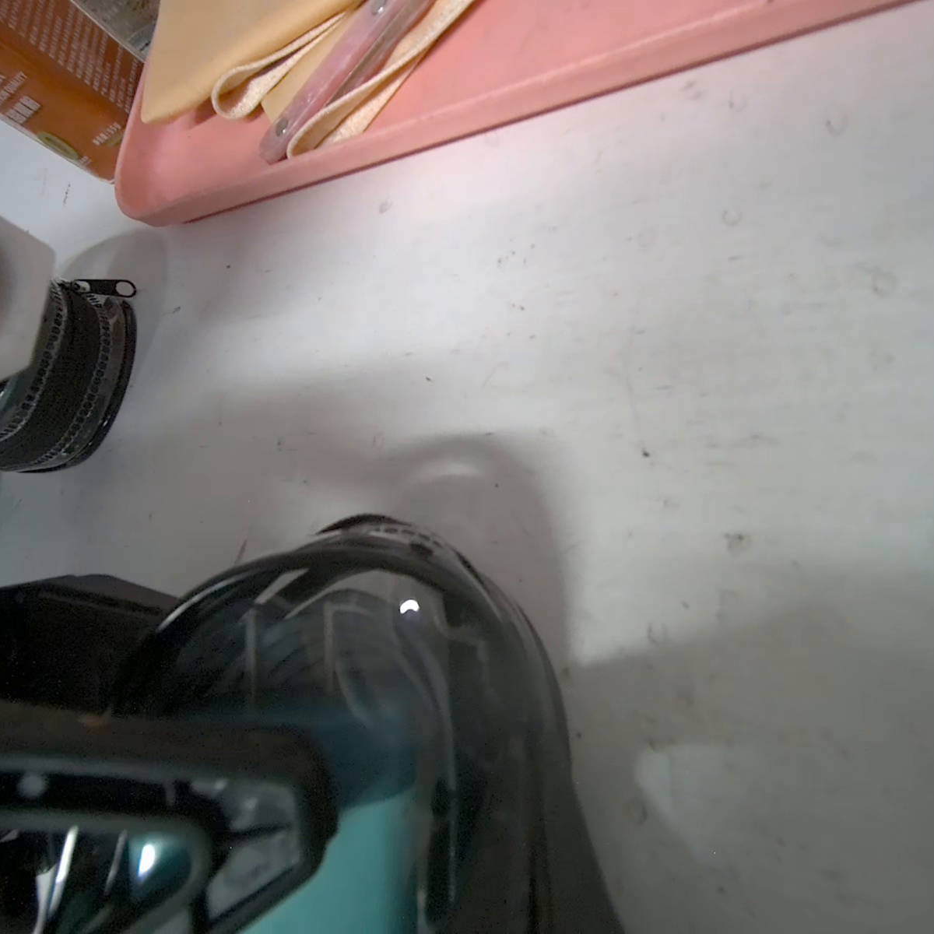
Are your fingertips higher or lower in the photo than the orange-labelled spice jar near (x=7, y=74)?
lower
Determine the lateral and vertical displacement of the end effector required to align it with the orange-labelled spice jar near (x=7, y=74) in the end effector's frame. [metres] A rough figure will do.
0.20 m to the left / 0.12 m up
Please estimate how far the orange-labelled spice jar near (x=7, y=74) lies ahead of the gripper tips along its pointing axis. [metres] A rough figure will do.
approximately 0.17 m
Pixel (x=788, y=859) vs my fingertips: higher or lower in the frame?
lower
